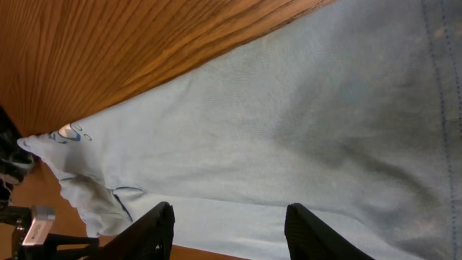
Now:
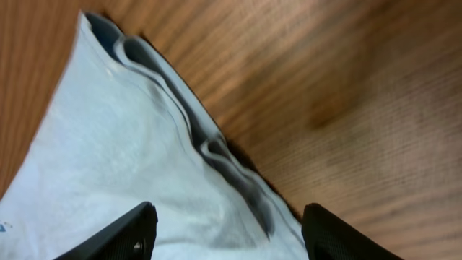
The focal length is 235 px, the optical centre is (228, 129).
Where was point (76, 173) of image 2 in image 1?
[170, 100]
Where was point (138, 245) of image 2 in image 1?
on the gripper
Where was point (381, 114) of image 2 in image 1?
out of view
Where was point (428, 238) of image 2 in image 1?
out of view
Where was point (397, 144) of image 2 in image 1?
out of view
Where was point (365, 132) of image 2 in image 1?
out of view
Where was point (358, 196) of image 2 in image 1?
out of view
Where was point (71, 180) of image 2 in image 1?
[161, 106]
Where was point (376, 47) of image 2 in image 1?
out of view
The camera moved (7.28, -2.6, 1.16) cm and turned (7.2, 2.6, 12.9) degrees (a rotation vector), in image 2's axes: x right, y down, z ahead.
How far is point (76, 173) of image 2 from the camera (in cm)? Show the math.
Match in image 1: (170, 100)
Lens distortion: small
Corrected for the turn = (170, 100) rotated by (-7.2, -2.6, -12.9) degrees = (157, 144)
Shift in x = 157 − 76 = 81 px
Pixels from centre = 157 − 228 = -71 px
Depth = (focal length × move right − pixels from centre × move ahead) / shift = (235 × 7.28 − (-71) × 1.16) / 81 = (1710.8 − (-82.36)) / 81 = 1793.16 / 81 = 22.1 cm
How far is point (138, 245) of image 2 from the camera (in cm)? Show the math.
Match in image 1: it moves with the camera, so can't triangulate
Depth by eye ≈ 7.8 cm
